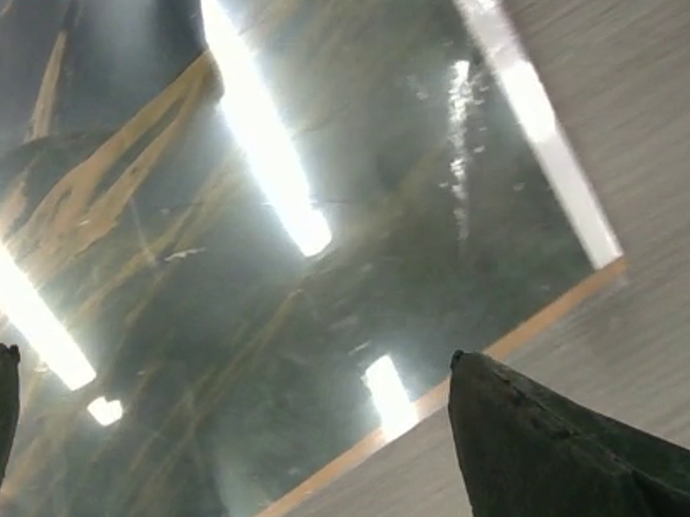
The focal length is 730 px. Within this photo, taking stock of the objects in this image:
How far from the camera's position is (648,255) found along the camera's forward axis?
35.3cm

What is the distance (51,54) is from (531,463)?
193 millimetres

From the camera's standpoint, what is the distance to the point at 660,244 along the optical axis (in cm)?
35.2

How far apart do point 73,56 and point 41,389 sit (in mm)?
130

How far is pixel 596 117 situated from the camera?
0.311 meters

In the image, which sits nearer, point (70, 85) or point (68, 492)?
point (70, 85)

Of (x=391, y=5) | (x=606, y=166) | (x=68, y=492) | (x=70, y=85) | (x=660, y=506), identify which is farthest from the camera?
(x=606, y=166)

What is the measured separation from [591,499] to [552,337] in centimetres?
27.0

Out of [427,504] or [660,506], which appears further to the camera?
[427,504]

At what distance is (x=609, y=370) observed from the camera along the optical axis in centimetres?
37.7

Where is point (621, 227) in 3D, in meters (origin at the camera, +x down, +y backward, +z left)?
(-0.014, -0.340, -0.119)

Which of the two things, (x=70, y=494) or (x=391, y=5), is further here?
(x=70, y=494)

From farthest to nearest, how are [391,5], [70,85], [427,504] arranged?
[427,504], [391,5], [70,85]

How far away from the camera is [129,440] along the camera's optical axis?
0.298 m

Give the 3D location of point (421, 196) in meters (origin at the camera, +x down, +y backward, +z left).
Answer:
(-0.024, -0.295, -0.029)

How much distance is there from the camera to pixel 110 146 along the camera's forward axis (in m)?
0.244

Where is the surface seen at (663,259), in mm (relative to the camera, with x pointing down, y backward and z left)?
(1, -357, -144)

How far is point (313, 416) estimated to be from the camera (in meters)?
0.325

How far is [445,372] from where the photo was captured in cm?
33.8

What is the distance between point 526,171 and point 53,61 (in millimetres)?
187

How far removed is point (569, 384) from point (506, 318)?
0.062 metres

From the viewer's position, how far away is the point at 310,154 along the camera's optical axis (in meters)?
0.271

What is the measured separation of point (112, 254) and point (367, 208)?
99 mm
